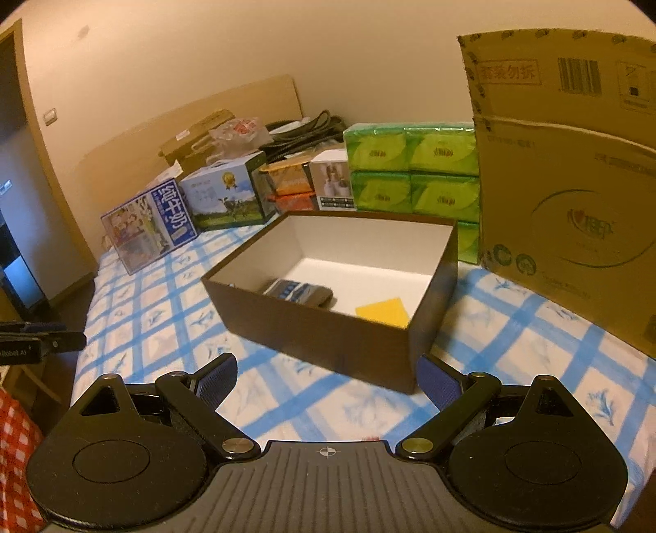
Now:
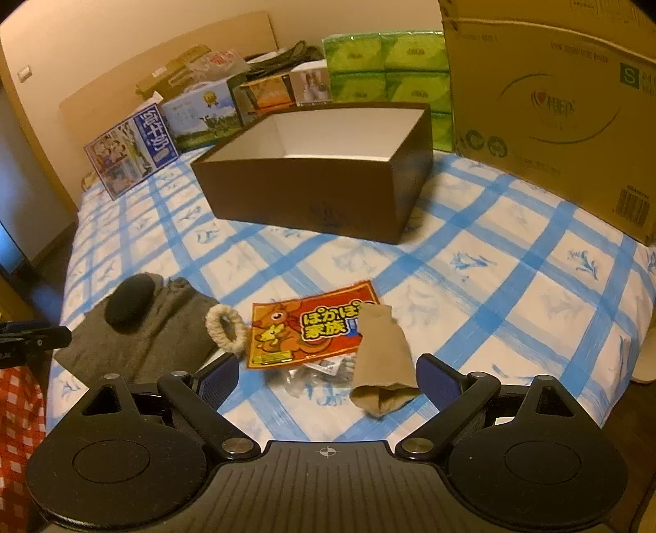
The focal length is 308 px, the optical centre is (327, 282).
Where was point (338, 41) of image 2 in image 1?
[360, 134]
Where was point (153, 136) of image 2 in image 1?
[171, 213]
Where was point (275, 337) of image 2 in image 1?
hidden
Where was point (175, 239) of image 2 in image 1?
[186, 347]
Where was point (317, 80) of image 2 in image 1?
[338, 174]
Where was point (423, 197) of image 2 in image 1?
[443, 331]
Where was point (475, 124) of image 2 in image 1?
[504, 238]
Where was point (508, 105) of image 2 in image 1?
[541, 223]
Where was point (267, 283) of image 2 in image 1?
[275, 427]
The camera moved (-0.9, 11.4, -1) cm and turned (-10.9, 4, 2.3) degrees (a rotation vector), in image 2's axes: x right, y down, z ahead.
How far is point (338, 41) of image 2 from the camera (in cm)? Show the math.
Match in image 1: (360, 134)
Lens distortion: too large to triangulate
Estimated depth ≈ 48.4 cm
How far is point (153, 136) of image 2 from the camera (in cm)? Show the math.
Match in image 1: (171, 213)
Lens distortion: too large to triangulate
Estimated depth ≈ 80.7 cm
